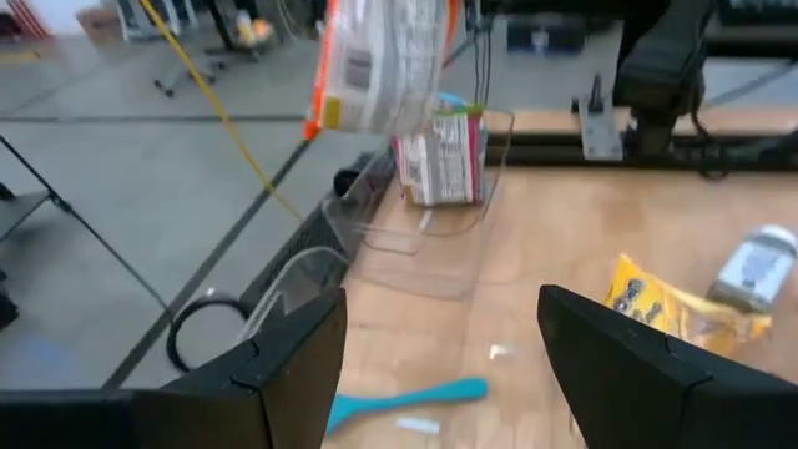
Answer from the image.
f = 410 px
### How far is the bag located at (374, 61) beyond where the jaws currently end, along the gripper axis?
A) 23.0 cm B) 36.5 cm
A

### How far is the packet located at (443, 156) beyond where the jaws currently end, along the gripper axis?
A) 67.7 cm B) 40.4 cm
B

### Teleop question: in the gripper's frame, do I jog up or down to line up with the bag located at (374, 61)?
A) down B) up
B

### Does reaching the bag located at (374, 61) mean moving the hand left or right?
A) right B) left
B

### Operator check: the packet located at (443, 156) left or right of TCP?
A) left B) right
B

